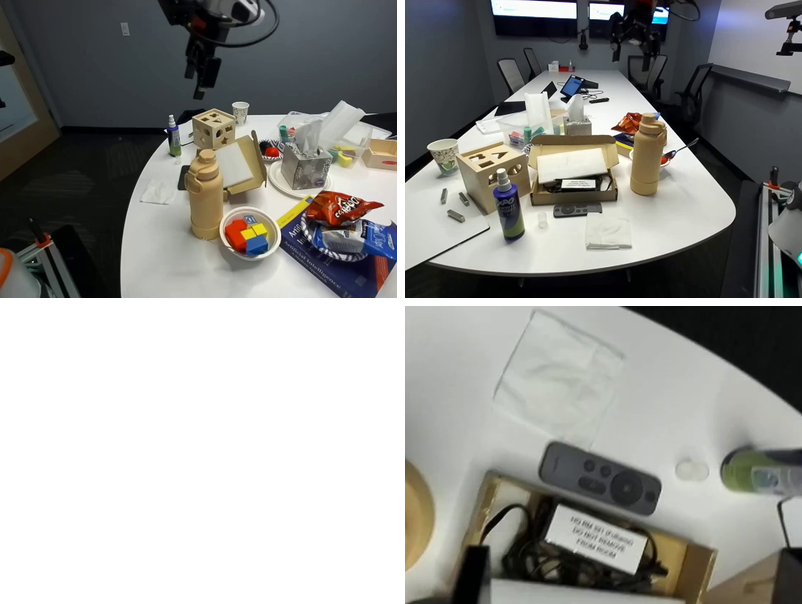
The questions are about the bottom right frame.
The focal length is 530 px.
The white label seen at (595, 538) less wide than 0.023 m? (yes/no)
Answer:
no
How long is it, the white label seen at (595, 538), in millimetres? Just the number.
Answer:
101
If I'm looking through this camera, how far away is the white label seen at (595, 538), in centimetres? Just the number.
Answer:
51.9
